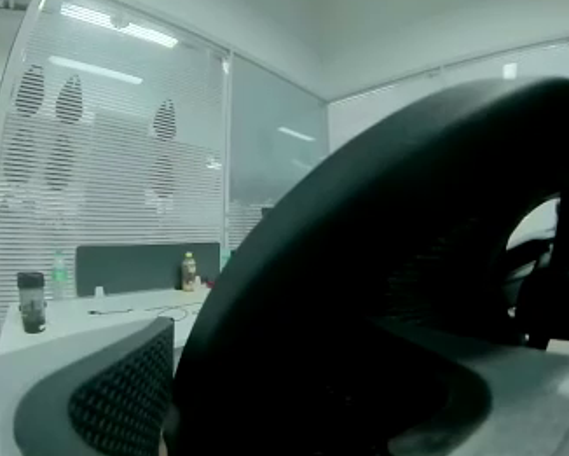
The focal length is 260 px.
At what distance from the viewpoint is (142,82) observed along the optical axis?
3.967 feet

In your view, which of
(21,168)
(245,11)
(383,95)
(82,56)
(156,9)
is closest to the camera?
(21,168)

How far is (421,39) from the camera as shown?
5.931 feet

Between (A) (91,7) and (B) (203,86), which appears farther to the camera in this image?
(B) (203,86)

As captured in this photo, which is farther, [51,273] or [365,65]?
[365,65]

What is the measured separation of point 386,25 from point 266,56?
121.6cm

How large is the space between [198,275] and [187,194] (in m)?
0.48

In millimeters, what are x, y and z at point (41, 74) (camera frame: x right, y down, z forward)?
(-1151, -700, 824)

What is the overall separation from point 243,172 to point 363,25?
192.9cm

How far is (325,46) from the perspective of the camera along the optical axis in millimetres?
2367

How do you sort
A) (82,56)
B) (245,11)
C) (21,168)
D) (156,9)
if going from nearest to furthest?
(21,168), (82,56), (156,9), (245,11)

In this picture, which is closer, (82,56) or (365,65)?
(82,56)

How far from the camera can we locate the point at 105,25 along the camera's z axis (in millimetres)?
993

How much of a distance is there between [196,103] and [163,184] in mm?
557

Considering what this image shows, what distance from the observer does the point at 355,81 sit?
2247 mm

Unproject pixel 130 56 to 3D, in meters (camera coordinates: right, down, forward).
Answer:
(-0.850, -0.934, 1.132)

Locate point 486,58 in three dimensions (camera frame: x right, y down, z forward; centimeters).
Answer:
(161.3, -126.4, 154.9)

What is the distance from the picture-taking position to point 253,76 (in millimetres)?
1784

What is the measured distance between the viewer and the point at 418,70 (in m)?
1.88

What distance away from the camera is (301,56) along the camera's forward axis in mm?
2179

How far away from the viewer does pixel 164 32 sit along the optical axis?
4.097ft

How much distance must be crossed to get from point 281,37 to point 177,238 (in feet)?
6.33

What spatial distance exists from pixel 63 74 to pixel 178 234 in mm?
1058
